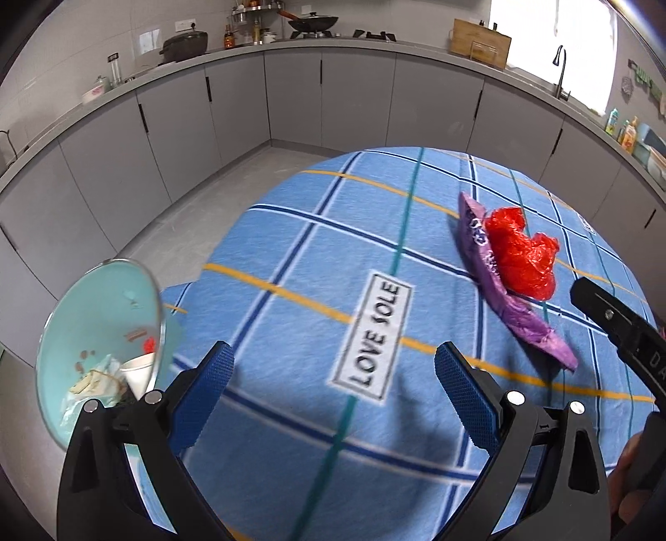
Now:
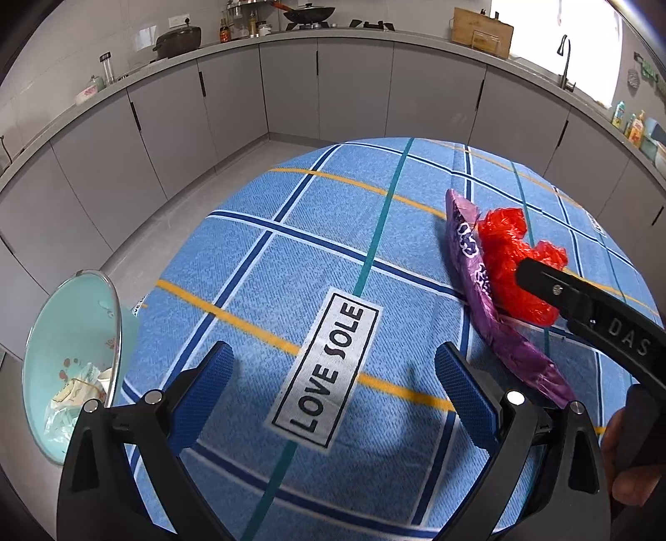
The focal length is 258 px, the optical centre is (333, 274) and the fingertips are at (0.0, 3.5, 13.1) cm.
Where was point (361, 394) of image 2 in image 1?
[405, 353]
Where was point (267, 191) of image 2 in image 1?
[304, 189]
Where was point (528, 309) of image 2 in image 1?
[529, 284]
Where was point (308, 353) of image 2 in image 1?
[359, 321]
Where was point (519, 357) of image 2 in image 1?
[525, 325]
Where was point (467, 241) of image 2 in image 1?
[478, 233]
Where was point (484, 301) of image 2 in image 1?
[494, 280]
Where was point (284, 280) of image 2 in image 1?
[332, 263]
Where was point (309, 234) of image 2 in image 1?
[347, 226]
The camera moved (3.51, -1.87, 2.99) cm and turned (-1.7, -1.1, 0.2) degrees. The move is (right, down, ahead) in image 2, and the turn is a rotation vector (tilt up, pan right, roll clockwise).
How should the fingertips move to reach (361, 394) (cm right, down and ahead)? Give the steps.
Match in image 1: (405, 353)
Lens distortion: small
With the camera's turn undone = (405, 353) rotated by (1.7, 1.1, -0.2) degrees = (410, 345)
Shift in x = 410 - 361 = 49 px
Pixels from centre = 410 - 333 = 77 px
Depth = (focal length · move right - pixels from centre · move ahead) / shift = (258 · 3.51 - 77 · 2.99) / 49 = (905.58 - 230.23) / 49 = 675.35 / 49 = 13.8 cm
Right of the camera ≈ 1.6 cm
Down from the camera ≈ 7.0 cm
Offset = (right, down, depth) - fingertips = (1.6, 7.0, 13.8) - (0.0, 3.5, 13.1) = (1.6, 3.5, 0.7) cm
Between the fingers? no
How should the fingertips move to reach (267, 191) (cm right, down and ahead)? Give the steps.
Match in image 1: (304, 189)
Lens distortion: too large to triangulate
Depth ≈ 22.3 cm
Right of the camera ≈ -6.1 cm
Down from the camera ≈ -7.6 cm
Offset = (right, down, depth) - fingertips = (-6.1, -7.6, 22.3) - (0.0, 3.5, 13.1) = (-6.1, -11.1, 9.2) cm
Between the fingers? no
